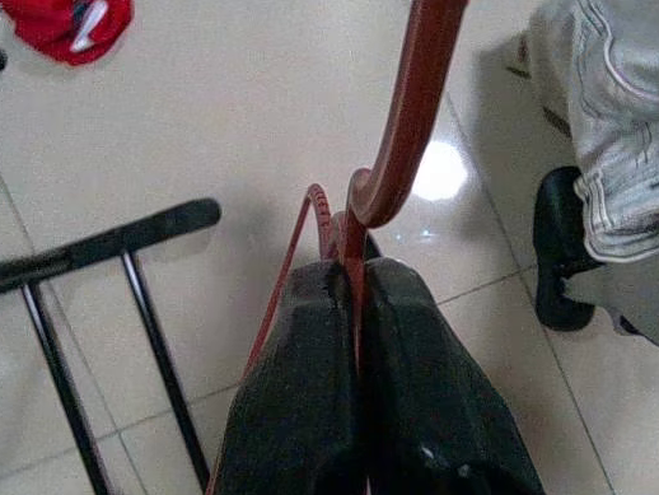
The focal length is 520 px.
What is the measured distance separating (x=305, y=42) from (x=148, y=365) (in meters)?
0.456

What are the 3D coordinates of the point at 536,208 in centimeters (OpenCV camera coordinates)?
(24.3, -4.7, 61.5)

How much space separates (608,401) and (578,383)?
0.139ft

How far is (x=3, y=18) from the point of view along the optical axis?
0.628 m

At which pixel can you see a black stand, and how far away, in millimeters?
(92, 251), 640 millimeters

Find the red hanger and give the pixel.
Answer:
[416, 83]

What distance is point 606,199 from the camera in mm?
361

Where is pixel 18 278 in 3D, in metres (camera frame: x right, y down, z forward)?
(-0.332, 0.032, 0.537)

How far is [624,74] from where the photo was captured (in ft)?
1.142

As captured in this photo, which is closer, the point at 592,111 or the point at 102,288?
the point at 592,111

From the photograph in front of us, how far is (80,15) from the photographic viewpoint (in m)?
0.601

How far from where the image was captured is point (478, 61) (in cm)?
60.0

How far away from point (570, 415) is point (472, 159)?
0.339 m

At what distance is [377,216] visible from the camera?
0.072 metres

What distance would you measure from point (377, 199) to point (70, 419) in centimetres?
73.8

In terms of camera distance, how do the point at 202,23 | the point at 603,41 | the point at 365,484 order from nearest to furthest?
the point at 365,484 < the point at 603,41 < the point at 202,23

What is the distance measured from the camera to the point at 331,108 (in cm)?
61.3

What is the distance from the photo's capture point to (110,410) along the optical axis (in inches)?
27.05

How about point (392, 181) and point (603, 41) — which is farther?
point (603, 41)
